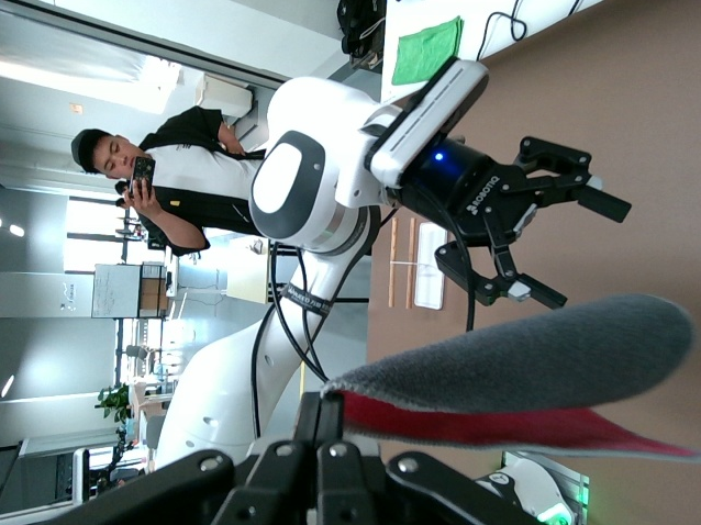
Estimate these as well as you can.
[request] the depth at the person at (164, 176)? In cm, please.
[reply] 186.3 cm
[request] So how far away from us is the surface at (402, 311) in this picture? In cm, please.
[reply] 131.5 cm
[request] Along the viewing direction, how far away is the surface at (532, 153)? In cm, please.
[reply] 38.2 cm
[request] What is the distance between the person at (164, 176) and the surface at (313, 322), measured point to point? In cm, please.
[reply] 163.6 cm
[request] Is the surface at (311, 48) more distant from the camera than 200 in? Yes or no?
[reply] No
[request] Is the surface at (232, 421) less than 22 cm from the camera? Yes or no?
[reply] No
